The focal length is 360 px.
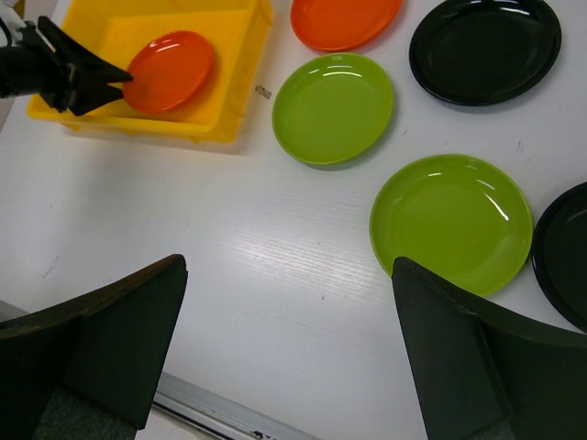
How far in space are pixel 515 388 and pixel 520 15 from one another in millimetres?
465

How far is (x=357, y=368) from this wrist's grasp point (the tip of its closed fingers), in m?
0.261

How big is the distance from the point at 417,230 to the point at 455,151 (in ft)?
0.317

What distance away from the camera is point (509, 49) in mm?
391

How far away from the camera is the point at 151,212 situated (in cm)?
50.4

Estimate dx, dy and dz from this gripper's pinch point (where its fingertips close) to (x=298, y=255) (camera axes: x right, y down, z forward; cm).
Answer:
(0.2, 2.4, 26.7)

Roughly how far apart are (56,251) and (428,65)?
0.587 meters

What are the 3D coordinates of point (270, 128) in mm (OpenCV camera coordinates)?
(-42, -117, 475)

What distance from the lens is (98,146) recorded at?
0.576 metres

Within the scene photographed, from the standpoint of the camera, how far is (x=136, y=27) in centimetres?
62.0

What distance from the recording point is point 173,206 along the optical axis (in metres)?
0.493

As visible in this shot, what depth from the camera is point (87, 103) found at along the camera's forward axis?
49.9cm

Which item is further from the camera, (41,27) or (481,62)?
(41,27)

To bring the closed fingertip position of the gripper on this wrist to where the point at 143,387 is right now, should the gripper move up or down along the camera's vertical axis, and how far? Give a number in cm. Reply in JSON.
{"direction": "down", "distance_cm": 3.3}

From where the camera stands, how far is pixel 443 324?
95 millimetres

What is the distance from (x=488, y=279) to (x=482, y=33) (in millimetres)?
278

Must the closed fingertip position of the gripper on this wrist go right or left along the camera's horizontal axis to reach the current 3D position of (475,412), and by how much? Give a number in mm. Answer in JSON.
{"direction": "right", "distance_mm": 44}

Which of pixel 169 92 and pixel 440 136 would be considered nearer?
pixel 440 136

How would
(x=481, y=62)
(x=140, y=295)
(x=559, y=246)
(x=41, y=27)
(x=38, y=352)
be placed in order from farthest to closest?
(x=41, y=27) → (x=481, y=62) → (x=559, y=246) → (x=140, y=295) → (x=38, y=352)

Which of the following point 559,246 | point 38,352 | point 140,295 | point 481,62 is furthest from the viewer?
point 481,62

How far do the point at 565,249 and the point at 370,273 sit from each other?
7.08 inches

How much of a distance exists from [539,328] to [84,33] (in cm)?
76.9

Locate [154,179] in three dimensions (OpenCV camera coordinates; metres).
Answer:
(-0.213, -0.055, 0.518)

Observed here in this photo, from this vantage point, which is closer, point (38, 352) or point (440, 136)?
point (38, 352)

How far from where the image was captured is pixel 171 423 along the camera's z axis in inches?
15.96

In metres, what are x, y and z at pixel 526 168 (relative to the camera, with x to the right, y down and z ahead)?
(0.227, -0.050, 0.360)

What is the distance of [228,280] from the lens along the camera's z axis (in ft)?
1.433
